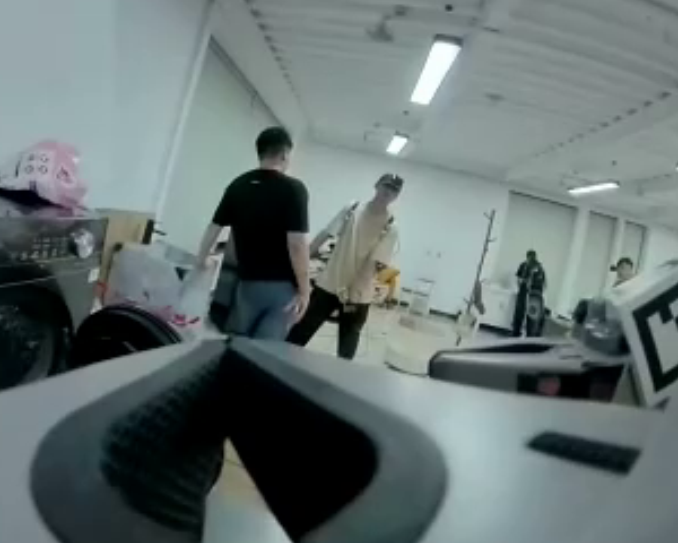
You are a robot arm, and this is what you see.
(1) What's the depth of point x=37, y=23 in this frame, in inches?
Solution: 28.6
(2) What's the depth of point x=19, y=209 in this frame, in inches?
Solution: 19.3
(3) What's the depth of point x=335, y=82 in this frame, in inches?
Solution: 146.7
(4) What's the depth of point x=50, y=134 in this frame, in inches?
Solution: 40.8
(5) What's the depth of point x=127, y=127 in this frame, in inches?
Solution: 60.9
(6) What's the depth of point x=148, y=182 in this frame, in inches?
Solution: 76.4
